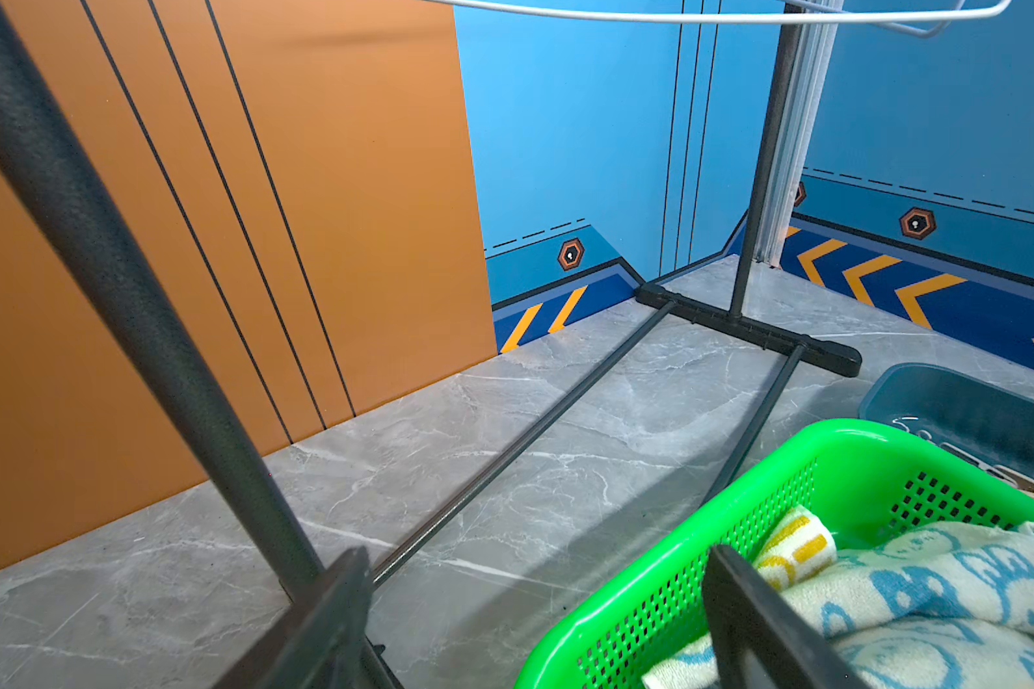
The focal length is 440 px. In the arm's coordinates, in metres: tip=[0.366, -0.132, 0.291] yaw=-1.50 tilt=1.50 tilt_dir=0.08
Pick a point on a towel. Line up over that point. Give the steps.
Towel: pixel (946, 612)
Where the gripper would land: below the picture
Gap right in the picture ≈ 0.216 m
Gap up in the picture ≈ 0.076 m
Picture right, in the arm's axes = (cos(yaw), sin(yaw)) = (cos(-1.50), sin(-1.50)) = (0.071, -0.997)
Picture up, in the arm's axes = (-sin(yaw), cos(yaw)) = (0.997, 0.071)
Move = gap right · picture right + gap up · picture up = 0.216 · (0.071, -0.997) + 0.076 · (0.997, 0.071) = (0.091, -0.210) m
Goal = tip + move = (0.366, -0.132) + (0.091, -0.210) = (0.457, -0.342) m
Length of the move = √(0.091² + (-0.210)²) = 0.229 m
Lined up already (within 0.02 m)? 0.229 ≥ 0.02, so no
